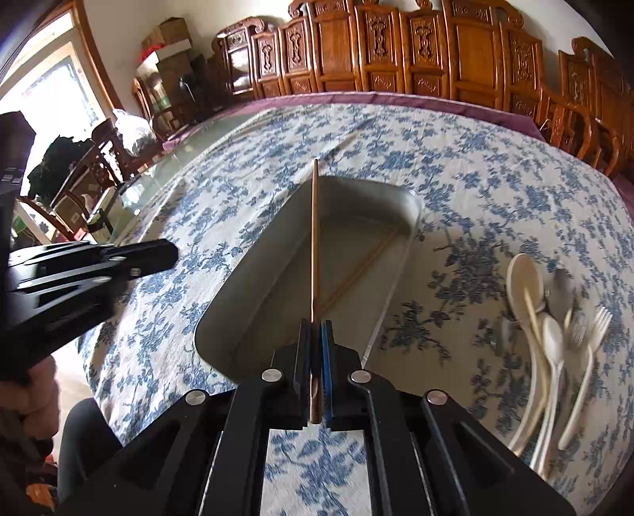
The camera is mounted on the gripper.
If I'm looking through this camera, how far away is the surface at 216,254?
28.9 centimetres
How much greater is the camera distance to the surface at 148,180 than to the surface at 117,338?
32.7 centimetres
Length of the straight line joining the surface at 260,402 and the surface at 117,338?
31.7 centimetres
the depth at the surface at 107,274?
8.8 centimetres
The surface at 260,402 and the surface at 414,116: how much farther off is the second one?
37.5 centimetres
